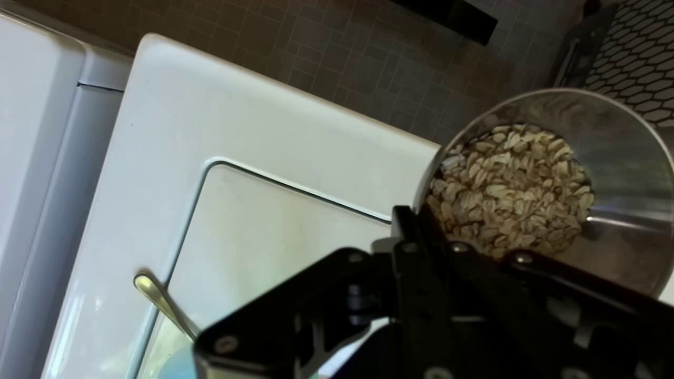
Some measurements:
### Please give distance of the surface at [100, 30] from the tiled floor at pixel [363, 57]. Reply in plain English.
Roughly 818 millimetres.

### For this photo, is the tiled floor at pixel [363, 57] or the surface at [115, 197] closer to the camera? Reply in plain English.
That's the surface at [115, 197].

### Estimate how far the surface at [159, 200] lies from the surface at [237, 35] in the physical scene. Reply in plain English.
Looks like 987 millimetres.

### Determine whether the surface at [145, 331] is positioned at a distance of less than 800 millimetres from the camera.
Yep.

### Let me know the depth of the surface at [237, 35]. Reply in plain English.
I'd estimate 1192 millimetres.

